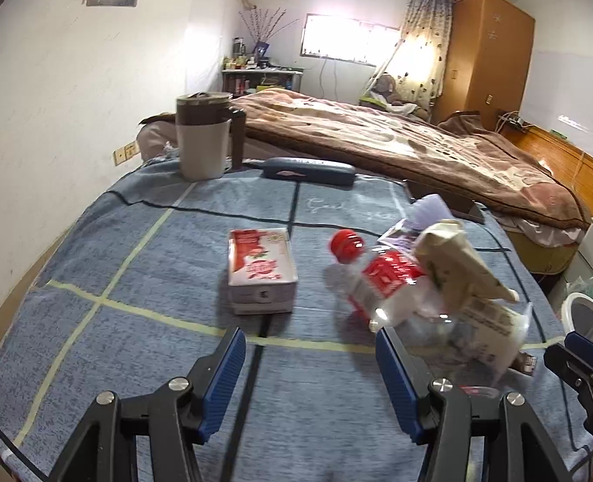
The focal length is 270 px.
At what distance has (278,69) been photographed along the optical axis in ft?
7.085

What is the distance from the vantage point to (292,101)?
1497 mm

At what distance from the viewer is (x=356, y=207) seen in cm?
35.8

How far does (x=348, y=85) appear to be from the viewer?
2.412m

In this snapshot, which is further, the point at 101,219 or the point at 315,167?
the point at 315,167

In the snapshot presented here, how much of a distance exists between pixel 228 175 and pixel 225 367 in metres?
0.373

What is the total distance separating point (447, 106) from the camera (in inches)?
78.01

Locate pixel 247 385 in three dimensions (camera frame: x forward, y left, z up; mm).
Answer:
(157, 33, -95)

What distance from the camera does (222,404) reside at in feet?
0.248

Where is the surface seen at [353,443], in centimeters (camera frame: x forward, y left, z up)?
(12.7, -3.4, -12.3)

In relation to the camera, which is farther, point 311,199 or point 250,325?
point 311,199

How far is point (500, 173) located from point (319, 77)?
2085 millimetres

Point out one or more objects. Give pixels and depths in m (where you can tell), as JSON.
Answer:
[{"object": "small pink box", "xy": [261, 272], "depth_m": 0.198}, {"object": "clear bottle", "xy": [378, 280]}, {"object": "blue blanket", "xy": [161, 311], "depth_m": 0.195}]

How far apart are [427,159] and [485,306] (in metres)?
0.878

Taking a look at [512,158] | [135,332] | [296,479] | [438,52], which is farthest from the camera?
[438,52]

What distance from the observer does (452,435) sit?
46 millimetres

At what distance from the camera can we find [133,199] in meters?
0.316

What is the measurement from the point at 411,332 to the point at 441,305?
3.5 cm
